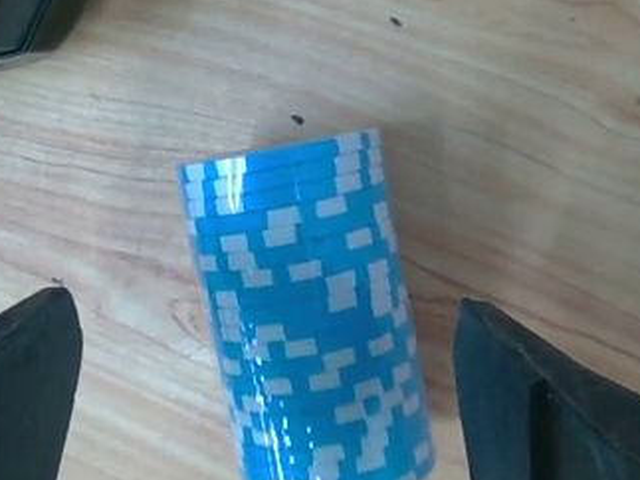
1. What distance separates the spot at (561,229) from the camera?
I'd say 17.3 centimetres.
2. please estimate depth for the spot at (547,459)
Looks like 9.2 centimetres.
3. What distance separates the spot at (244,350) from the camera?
Maybe 15.5 centimetres.
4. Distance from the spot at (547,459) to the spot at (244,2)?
I get 12.2 centimetres.
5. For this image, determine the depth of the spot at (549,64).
16.7 centimetres.
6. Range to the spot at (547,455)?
It's about 9.2 centimetres away.
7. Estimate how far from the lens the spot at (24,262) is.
The spot at (24,262) sits about 21.0 centimetres away.
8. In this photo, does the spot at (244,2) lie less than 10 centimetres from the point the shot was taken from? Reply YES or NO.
NO
